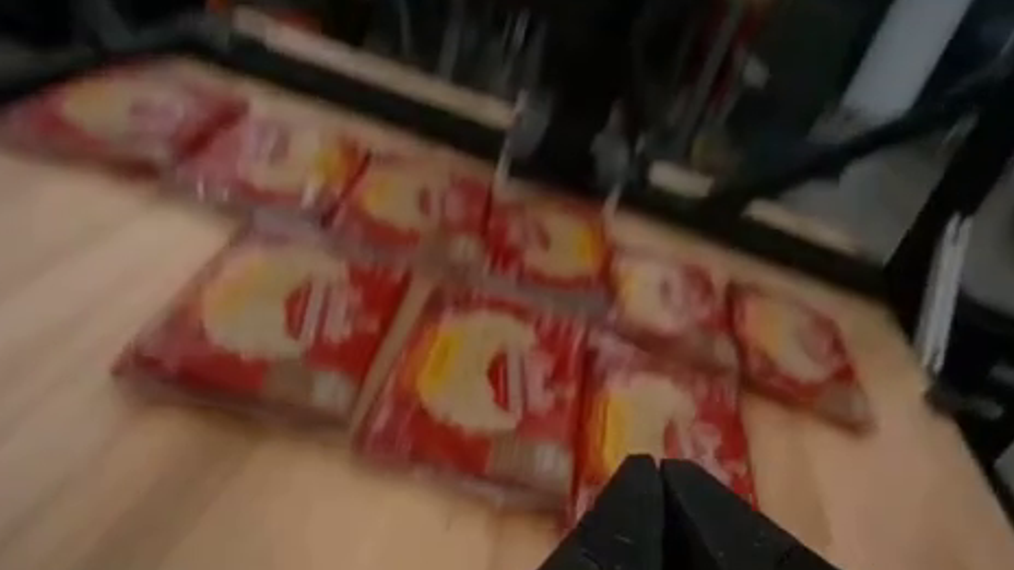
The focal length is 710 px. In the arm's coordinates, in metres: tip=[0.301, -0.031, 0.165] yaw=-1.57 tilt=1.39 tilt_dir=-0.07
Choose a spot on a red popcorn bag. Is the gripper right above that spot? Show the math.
Red popcorn bag: at (475, 413)
Where the gripper would land: below the image
Gap right in the image ≈ -0.024 m
Gap up in the image ≈ 0.220 m
Image right, in the arm's axes = (cos(yaw), sin(yaw)) = (cos(-1.57), sin(-1.57)) = (0.001, -1.000)
Image up, in the arm's axes = (-sin(yaw), cos(yaw)) = (1.000, 0.001)
Move = gap right × image right + gap up × image up = -0.024 × (0.001, -1.000) + 0.220 × (1.000, 0.001) = (0.220, 0.024) m
Goal = tip + move = (0.301, -0.031) + (0.220, 0.024) = (0.521, -0.007) m
Distance to move = √(0.220² + 0.024²) = 0.221 m
Lined up (within 0.02 m)? 0.221 ≥ 0.02, so no
